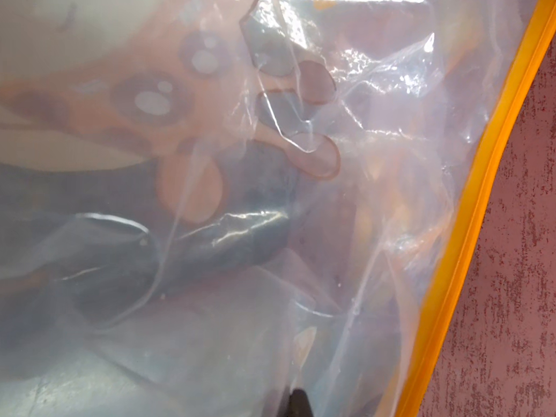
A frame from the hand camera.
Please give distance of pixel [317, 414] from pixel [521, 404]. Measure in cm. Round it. 64
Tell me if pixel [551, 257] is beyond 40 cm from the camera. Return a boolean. true
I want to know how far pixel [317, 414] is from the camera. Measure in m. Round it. 0.27
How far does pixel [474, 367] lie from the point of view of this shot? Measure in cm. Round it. 74
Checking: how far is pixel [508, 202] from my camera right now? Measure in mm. 728
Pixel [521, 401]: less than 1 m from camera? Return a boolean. true
